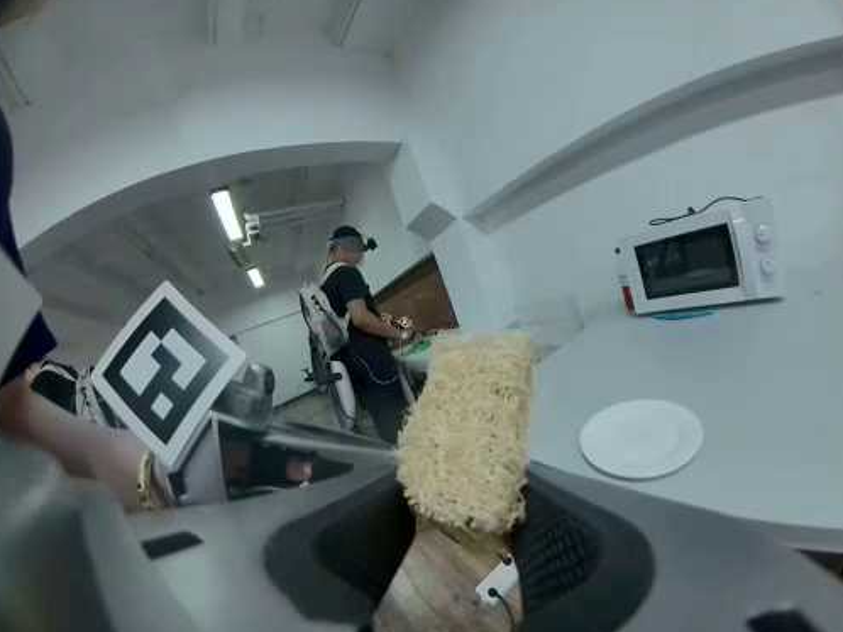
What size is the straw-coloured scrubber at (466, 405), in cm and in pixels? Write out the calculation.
Real span ≈ 7.9 cm
Edges: (456, 530), (473, 336)
Span in pixels = √((473 - 456)² + (530 - 336)²) = 195 px
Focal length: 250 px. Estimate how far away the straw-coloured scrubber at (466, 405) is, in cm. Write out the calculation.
Depth = focal length × real span / span in pixels = 250 × 7.9 / 195 = 10.1 cm
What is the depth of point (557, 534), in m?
0.069
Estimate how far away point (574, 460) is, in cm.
28.8
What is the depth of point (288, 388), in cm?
472.9
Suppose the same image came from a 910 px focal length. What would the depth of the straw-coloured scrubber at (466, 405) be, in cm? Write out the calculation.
Depth = focal length × real span / span in pixels = 910 × 7.9 / 195 = 36.9 cm
